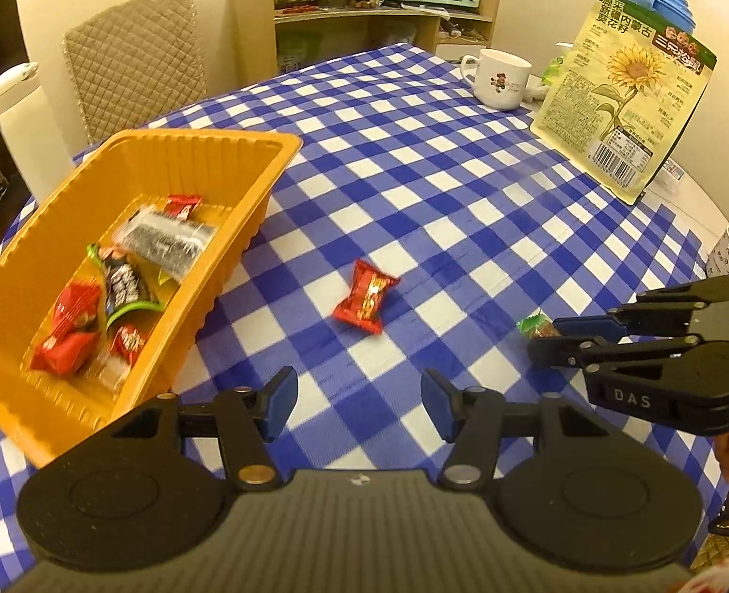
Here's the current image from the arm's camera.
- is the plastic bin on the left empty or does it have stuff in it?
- It has several wrapped snacks or candies in it.
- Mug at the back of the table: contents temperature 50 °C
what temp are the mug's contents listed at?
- The mug's contents are listed at 50 °C.
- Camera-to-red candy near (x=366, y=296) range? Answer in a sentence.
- It's 221 millimetres away.
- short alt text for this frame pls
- Gripper facing a wrapped candy on a checked tablecloth
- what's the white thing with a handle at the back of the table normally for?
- It's a mug, used for drinking hot drinks like tea or coffee.
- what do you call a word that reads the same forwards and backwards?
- It's called a palindrome.
